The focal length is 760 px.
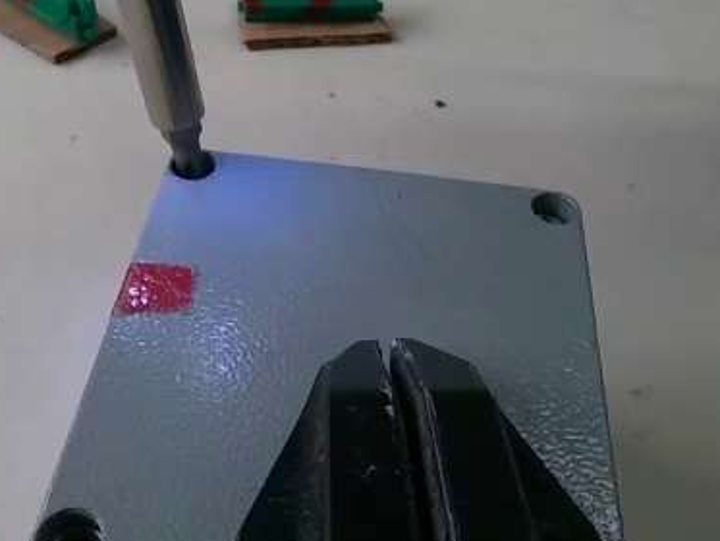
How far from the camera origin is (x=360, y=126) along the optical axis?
0.228m

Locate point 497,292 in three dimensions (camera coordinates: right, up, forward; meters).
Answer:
(0.021, -0.004, 0.120)

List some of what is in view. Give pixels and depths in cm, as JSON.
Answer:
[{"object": "lid", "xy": [354, 327], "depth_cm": 11.4}]

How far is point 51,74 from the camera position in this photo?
0.762 feet

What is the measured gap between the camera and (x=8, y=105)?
0.724 feet

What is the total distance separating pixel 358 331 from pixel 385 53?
163 mm

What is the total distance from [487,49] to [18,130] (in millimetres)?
152

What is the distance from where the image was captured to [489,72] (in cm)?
25.2

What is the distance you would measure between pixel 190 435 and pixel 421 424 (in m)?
0.036

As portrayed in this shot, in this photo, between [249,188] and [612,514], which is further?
[249,188]

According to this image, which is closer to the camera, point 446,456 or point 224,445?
point 446,456

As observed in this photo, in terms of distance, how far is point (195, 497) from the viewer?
9.3 cm

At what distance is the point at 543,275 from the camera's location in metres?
0.123

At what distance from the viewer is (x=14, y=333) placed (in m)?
0.168

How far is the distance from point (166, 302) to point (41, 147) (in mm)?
120

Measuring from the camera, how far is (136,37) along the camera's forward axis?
4.42 inches

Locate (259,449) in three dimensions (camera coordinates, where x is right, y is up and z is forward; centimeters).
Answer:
(-1.3, -2.4, 9.9)
